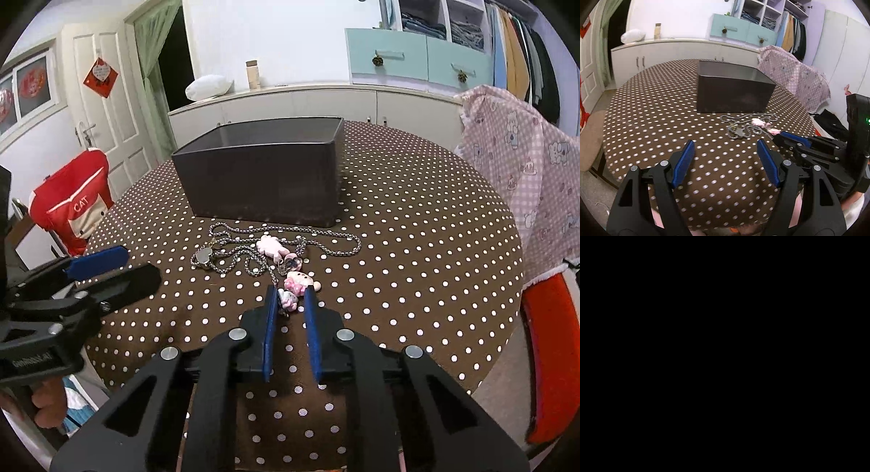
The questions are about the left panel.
What distance separates the point at 109,146 from the camera? Measure in centimetres. 127.4
How far from the point at 291,93 is the dark open box near 264,181? Measure in centimetres. 90.4
Quick one: the dark open box near 264,181 nearer the lens than the point at 107,295? no
What's the camera's distance to the point at 283,208? Measure in centimetres. 17.3
What's nearer the camera in this picture, the point at 218,308 or the point at 187,111? point at 218,308
